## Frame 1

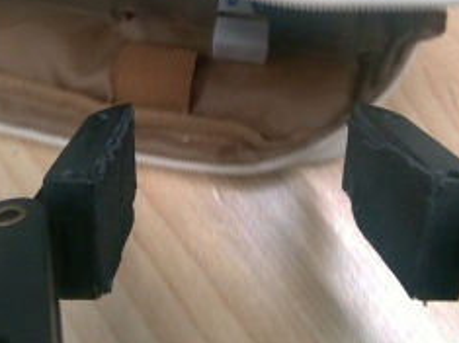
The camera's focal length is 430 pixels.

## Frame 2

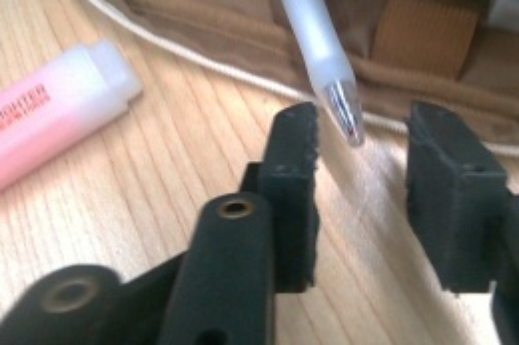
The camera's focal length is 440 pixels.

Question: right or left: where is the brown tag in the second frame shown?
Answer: right

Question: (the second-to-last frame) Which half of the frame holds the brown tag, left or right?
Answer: left

